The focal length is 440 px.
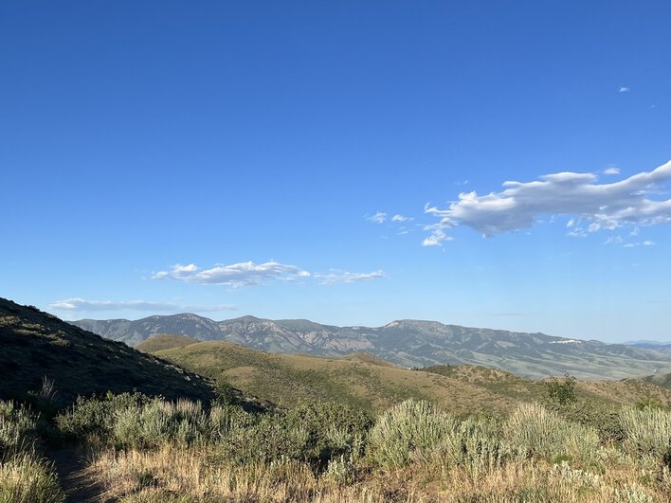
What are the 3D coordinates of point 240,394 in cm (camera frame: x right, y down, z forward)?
(-1104, 1657, 5067)

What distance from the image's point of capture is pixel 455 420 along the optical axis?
33.8ft

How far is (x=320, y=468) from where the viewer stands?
28.9 ft

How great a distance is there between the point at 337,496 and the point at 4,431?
280 inches

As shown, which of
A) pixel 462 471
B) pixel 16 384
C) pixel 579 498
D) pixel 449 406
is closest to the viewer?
pixel 579 498

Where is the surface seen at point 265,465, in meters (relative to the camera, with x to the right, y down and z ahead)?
(-1.31, 4.03, 8.24)

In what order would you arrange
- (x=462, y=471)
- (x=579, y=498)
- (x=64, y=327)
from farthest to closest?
(x=64, y=327) > (x=462, y=471) > (x=579, y=498)

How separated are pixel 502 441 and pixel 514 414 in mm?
3536

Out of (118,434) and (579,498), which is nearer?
(579,498)

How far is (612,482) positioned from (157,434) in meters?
9.46

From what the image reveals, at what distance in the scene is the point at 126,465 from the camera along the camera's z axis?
8.53 meters

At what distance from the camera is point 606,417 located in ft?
43.5

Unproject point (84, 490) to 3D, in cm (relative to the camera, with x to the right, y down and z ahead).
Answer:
(-438, 418, 760)

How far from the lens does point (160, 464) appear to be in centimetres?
866

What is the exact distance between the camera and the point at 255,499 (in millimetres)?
6625

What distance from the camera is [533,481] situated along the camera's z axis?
22.1 feet

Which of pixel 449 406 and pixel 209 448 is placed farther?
pixel 449 406

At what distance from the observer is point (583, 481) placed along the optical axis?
6668 mm

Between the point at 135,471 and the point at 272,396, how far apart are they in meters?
65.2

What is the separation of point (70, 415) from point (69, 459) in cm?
355

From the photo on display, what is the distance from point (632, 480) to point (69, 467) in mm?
10624

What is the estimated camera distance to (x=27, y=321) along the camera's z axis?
1541 inches

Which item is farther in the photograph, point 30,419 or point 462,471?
point 30,419
